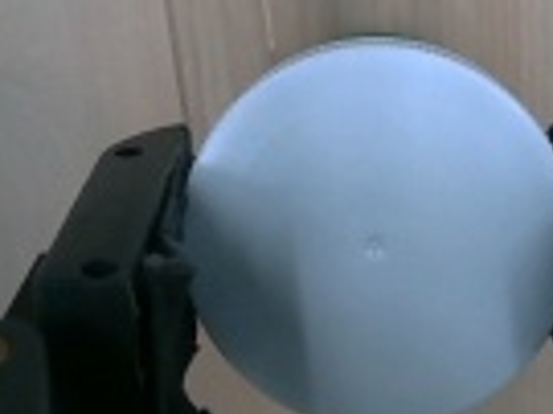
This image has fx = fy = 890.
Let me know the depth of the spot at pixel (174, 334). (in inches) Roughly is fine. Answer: 3
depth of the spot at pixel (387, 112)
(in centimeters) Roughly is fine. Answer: 8
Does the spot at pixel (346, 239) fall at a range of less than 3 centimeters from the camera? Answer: No
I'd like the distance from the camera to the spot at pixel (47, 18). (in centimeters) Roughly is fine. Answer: 15
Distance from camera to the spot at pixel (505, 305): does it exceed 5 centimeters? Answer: Yes
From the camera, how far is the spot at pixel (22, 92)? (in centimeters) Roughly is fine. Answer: 16
